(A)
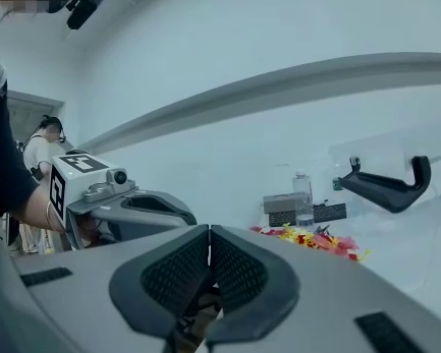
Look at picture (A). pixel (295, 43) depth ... 63 centimeters
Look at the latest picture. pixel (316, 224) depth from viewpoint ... 58 centimeters
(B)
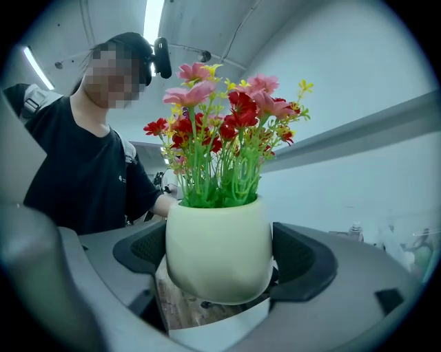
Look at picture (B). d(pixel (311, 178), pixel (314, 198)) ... 16 centimeters
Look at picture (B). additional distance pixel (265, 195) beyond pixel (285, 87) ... 45 centimeters
